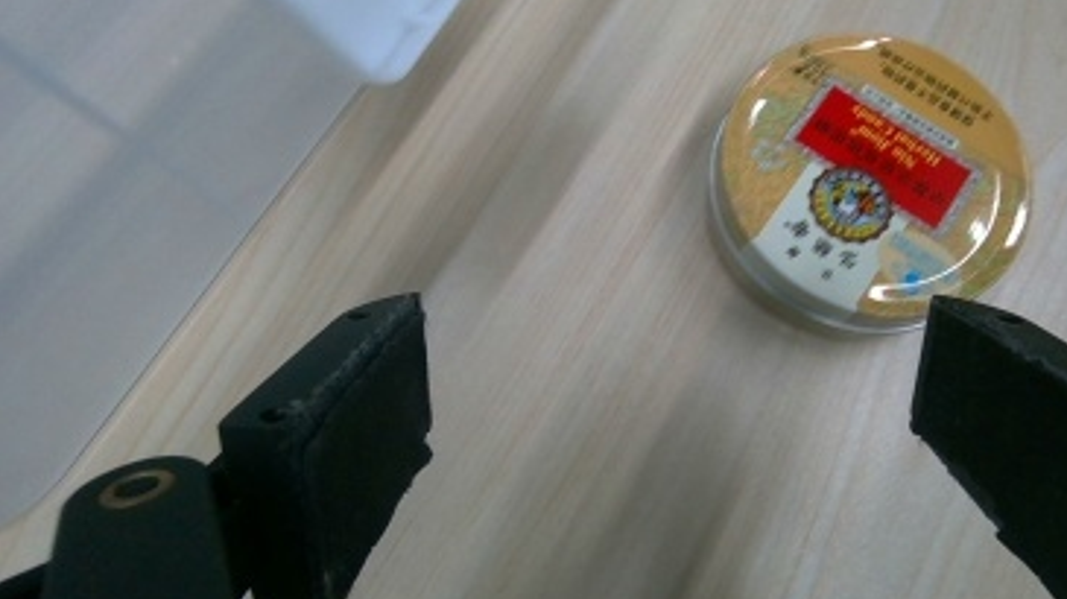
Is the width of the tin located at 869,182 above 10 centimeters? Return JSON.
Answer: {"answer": false}
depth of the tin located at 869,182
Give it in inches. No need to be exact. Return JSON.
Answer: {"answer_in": 5}
